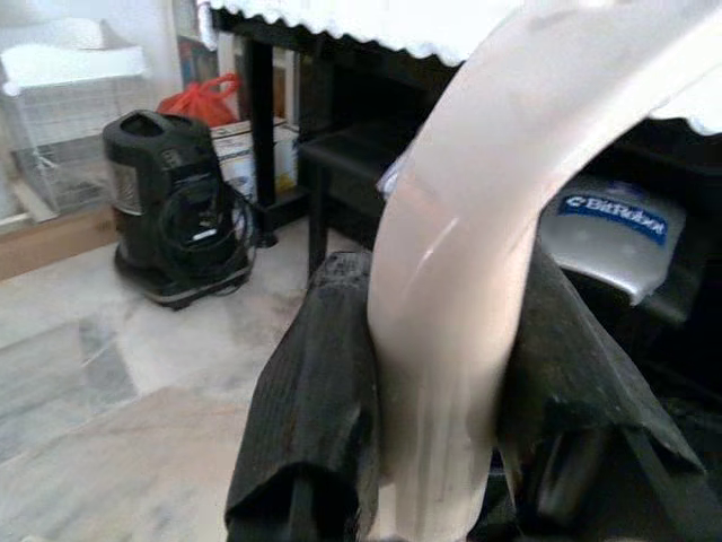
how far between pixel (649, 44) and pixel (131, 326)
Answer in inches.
approx 45.2 inches
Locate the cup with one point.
No cup in view, so I can't say.
